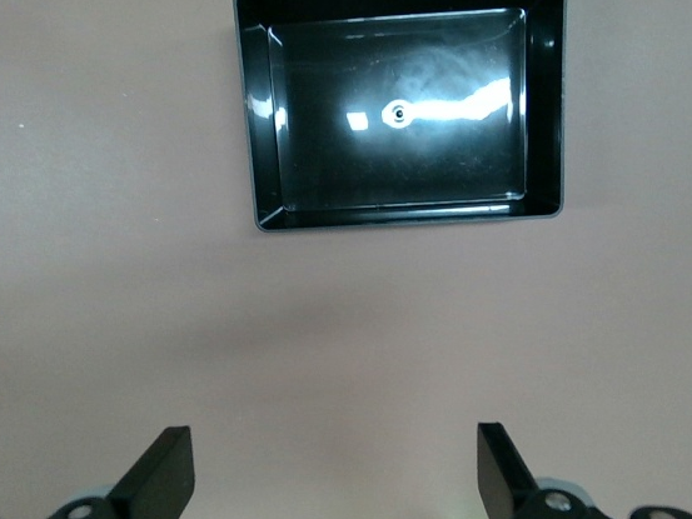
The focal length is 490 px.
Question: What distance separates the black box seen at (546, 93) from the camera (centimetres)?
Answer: 51.9 centimetres

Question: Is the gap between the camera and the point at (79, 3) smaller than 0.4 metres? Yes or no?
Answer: No

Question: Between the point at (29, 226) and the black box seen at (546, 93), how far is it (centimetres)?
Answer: 66.2 centimetres

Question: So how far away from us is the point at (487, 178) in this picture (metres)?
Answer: 0.585 metres

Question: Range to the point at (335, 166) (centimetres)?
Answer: 59.8 centimetres

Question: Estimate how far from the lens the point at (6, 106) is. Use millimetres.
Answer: 616 millimetres

